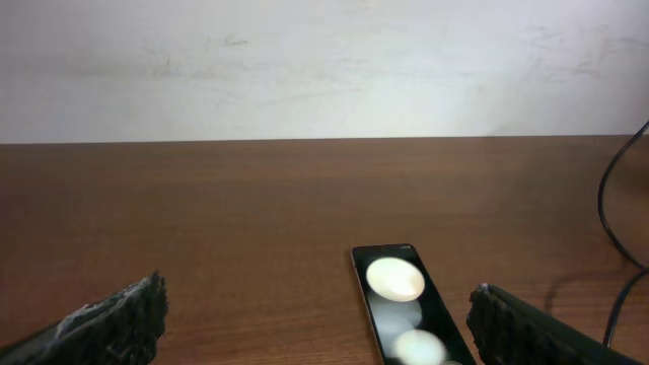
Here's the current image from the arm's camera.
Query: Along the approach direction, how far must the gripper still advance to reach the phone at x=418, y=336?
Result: That'd be 0.118 m.
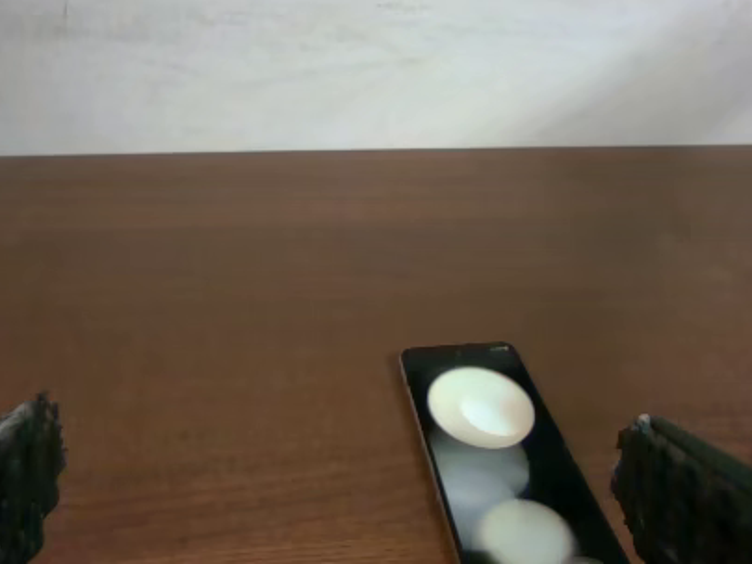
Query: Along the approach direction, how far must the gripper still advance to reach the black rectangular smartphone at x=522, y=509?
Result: That'd be 0.119 m.
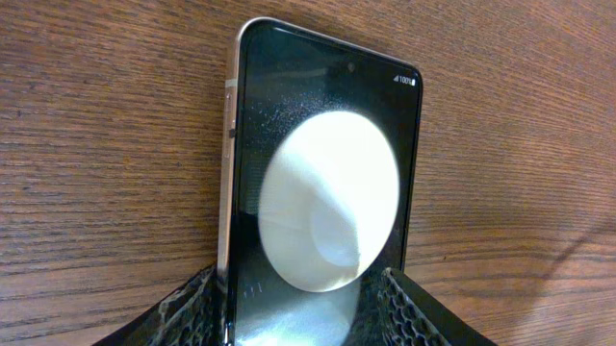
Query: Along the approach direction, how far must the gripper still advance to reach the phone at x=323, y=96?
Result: That'd be 0.020 m.
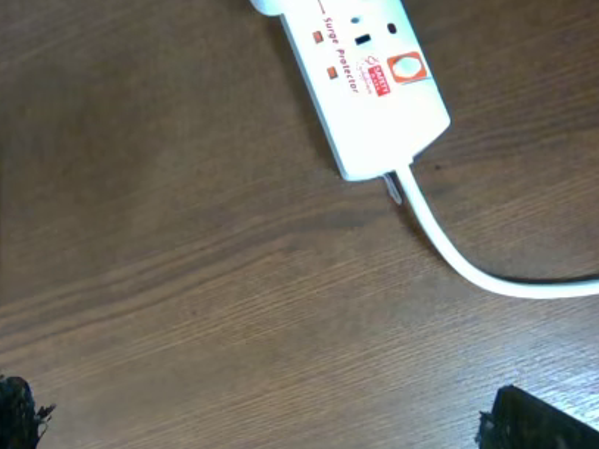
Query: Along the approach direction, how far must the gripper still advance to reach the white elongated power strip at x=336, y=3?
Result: That'd be 0.225 m.
